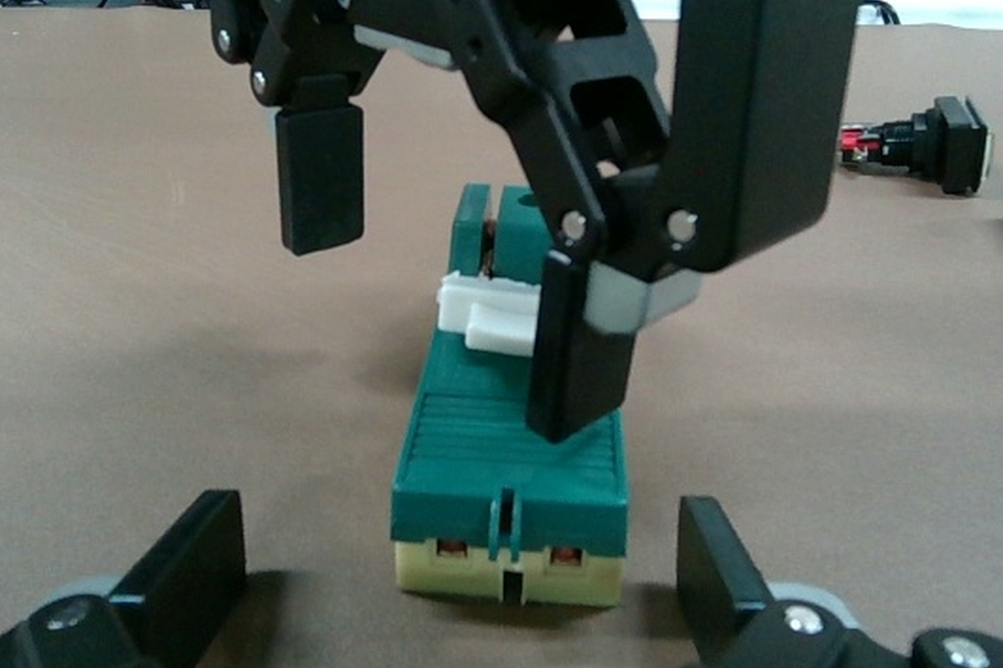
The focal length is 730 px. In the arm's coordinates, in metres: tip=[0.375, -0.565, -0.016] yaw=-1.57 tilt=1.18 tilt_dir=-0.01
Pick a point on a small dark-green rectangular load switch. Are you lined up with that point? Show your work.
Small dark-green rectangular load switch: at (513, 459)
Going straight down, the gripper lands at: (463, 535)
Error right in the image: about 0.010 m
Error up in the image: about -0.012 m (measured in the arm's xy plane; from this camera angle, the point appears above the landing spot)
Image right, in the arm's axes = (cos(yaw), sin(yaw)) = (cos(-1.57), sin(-1.57)) = (0.001, -1.000)
Image up, in the arm's axes = (-sin(yaw), cos(yaw)) = (1.000, 0.001)
Move = error right * image right + error up * image up = 0.010 * (0.001, -1.000) + (-0.012) * (1.000, 0.001) = (-0.012, -0.010) m
New position = tip + move = (0.375, -0.565) + (-0.012, -0.010) = (0.363, -0.575) m
Distance to move = sqrt((-0.012)^2 + (-0.010)^2) = 0.016 m
Lined up (within 0.02 m)? 0.016 < 0.02, so yes
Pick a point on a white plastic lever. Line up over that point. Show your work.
White plastic lever: at (485, 312)
Going straight down, the gripper lands at: (463, 535)
Error right in the image: about 0.004 m
Error up in the image: about 0.013 m
Image right, in the arm's axes = (cos(yaw), sin(yaw)) = (cos(-1.57), sin(-1.57)) = (0.001, -1.000)
Image up, in the arm's axes = (-sin(yaw), cos(yaw)) = (1.000, 0.001)
Move = error right * image right + error up * image up = 0.004 * (0.001, -1.000) + 0.013 * (1.000, 0.001) = (0.013, -0.004) m
New position = tip + move = (0.375, -0.565) + (0.013, -0.004) = (0.388, -0.569) m
Distance to move = sqrt(0.013^2 + (-0.004)^2) = 0.014 m
Already lined up (within 0.02 m)? 0.014 < 0.02, so yes
